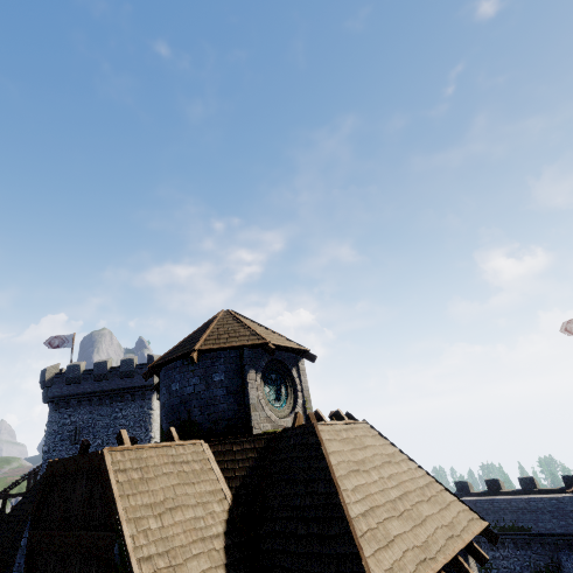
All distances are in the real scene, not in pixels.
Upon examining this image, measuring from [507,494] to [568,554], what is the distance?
6619mm

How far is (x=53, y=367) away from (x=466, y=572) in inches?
1473

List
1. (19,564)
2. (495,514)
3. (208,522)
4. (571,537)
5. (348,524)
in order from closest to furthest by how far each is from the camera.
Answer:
(348,524) < (208,522) < (19,564) < (571,537) < (495,514)

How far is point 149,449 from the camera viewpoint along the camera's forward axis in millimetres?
9483

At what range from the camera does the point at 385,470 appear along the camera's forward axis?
10.9m

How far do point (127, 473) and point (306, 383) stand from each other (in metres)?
7.49

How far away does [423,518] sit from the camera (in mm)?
9961

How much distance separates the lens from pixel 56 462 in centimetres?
980

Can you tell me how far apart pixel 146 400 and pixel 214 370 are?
27386 millimetres

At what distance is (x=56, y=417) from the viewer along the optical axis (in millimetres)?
34085

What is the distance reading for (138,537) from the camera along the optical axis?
24.9ft

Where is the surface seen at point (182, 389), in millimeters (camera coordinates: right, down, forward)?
(-3549, 3558, 12421)

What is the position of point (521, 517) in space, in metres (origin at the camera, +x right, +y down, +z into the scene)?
(19.87, 20.16, 34.92)

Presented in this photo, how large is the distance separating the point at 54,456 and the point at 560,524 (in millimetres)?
43279

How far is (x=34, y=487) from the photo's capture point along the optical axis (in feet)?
63.0

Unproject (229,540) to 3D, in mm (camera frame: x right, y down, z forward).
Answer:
(-1387, 5958, 8855)

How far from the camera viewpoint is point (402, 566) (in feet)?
26.2

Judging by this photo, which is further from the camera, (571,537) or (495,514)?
(495,514)

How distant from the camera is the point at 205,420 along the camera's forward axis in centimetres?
1175

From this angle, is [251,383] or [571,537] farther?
[571,537]

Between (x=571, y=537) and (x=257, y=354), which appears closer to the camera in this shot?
(x=257, y=354)

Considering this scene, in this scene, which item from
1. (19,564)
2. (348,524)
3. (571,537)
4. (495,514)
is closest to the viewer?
(348,524)

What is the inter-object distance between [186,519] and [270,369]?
5.71m
